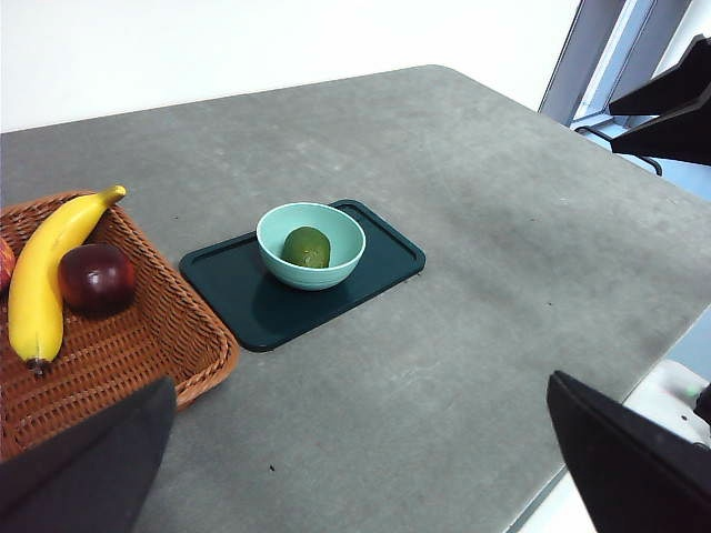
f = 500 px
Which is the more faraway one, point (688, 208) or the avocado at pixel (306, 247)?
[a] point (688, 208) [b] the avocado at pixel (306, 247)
a
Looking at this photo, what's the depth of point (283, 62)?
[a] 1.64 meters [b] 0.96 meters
b
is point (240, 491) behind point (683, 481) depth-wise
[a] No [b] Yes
b
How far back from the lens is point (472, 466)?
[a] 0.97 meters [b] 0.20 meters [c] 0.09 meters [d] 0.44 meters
d
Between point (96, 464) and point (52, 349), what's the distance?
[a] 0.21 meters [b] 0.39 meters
b
